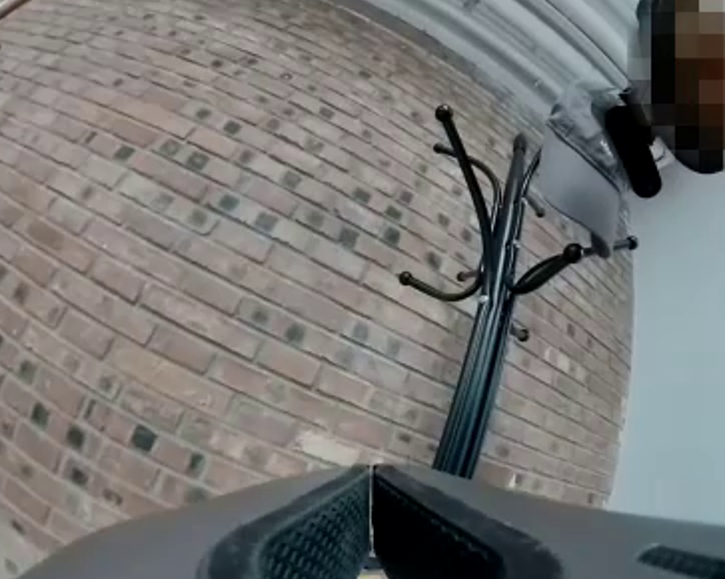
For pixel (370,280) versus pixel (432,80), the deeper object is pixel (432,80).
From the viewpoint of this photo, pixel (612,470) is 29.5 inches away.
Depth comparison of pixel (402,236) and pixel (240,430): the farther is pixel (402,236).
